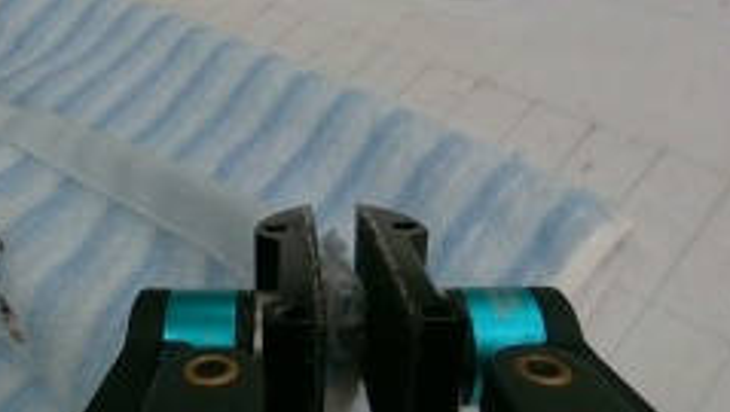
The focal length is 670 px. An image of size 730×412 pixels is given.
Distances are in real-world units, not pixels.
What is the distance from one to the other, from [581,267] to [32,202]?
6.03 inches

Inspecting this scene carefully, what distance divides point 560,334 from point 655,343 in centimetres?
9.5

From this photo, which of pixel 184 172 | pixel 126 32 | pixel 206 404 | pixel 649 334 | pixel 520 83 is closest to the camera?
pixel 206 404

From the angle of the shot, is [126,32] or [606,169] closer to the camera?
[606,169]

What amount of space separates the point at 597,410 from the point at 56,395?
14.5 cm

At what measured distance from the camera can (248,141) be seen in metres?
0.217

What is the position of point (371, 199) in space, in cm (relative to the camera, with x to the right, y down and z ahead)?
(0.1, -0.2, 19.5)

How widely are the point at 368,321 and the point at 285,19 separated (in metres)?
0.192

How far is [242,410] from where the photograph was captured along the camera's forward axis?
0.061m

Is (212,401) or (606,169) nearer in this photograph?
(212,401)

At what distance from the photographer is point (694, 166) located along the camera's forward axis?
197mm

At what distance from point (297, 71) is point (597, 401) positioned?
0.182 metres

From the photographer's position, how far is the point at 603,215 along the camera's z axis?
0.594ft

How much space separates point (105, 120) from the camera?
229mm

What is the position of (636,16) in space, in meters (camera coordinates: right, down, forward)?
(0.089, -0.063, 0.240)

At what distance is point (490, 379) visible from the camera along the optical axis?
0.070m

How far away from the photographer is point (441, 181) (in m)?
0.192

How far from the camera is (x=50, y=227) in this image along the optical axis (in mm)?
180

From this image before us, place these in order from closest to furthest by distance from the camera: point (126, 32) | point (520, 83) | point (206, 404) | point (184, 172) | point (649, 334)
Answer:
1. point (206, 404)
2. point (649, 334)
3. point (184, 172)
4. point (520, 83)
5. point (126, 32)

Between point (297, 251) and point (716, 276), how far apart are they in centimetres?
12.5

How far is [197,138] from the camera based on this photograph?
21.9 cm

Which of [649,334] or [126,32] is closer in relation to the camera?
[649,334]

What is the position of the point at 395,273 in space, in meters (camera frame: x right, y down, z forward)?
(0.004, 0.009, 0.086)
